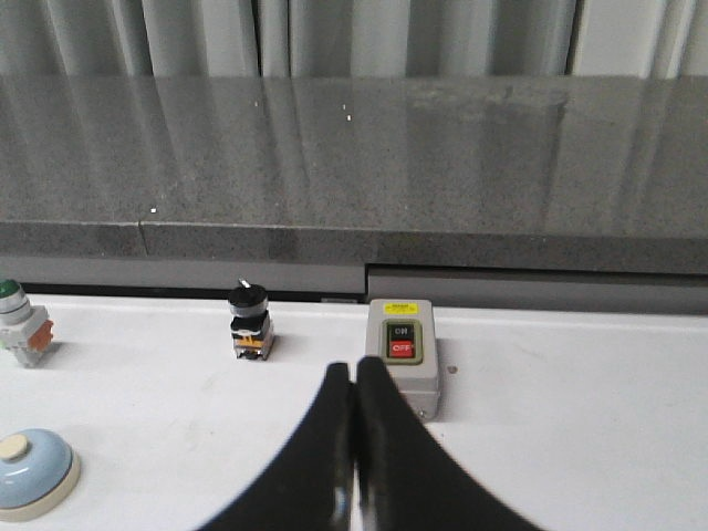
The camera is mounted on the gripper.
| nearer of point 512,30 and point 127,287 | point 127,287 |
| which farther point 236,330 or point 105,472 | point 236,330 |
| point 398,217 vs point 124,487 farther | point 398,217 |
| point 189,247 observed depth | 54.0 centimetres |
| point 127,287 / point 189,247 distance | 10.8 centimetres |
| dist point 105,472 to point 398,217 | 32.3 centimetres |
